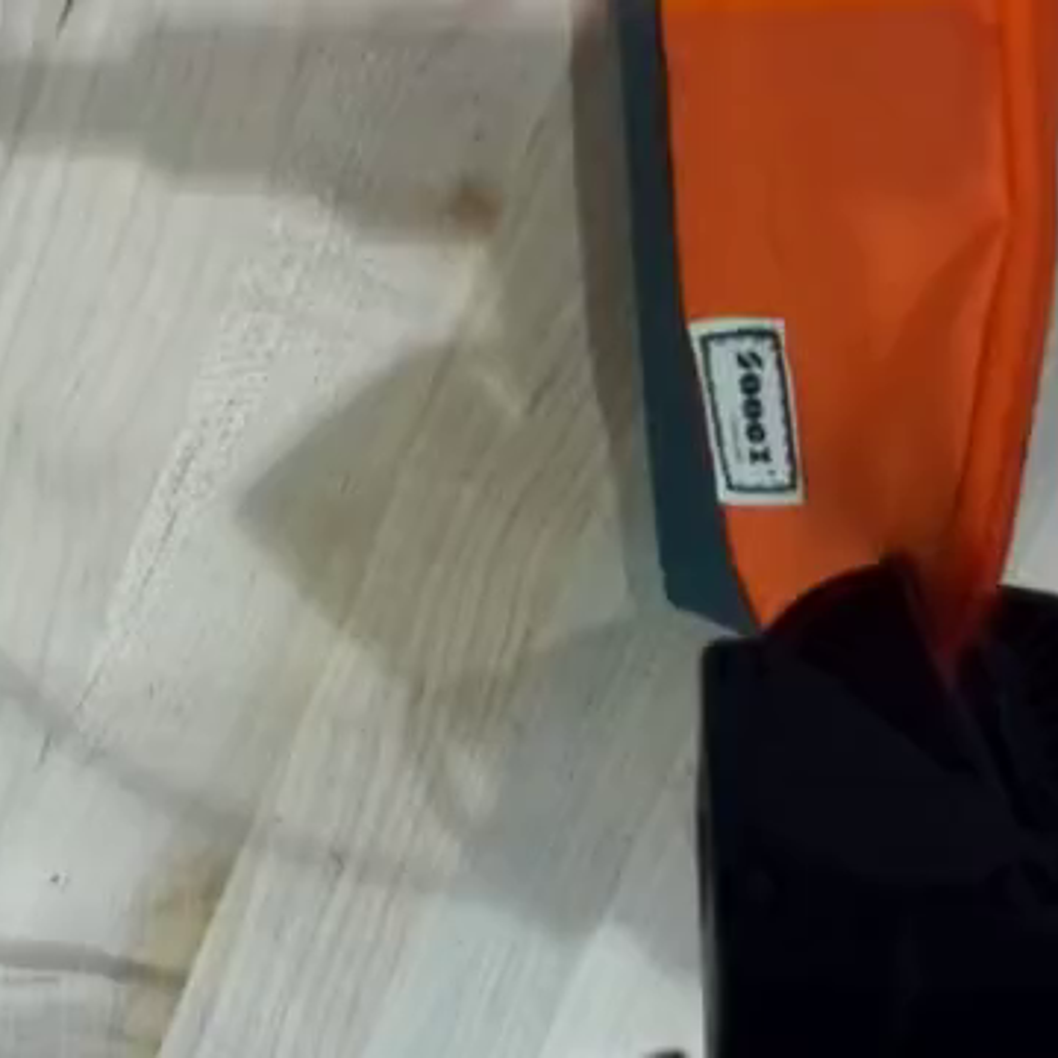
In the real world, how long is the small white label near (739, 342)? 0.037 m
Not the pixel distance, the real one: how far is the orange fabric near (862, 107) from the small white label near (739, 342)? 0.051 m
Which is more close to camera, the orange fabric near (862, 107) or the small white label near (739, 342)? the orange fabric
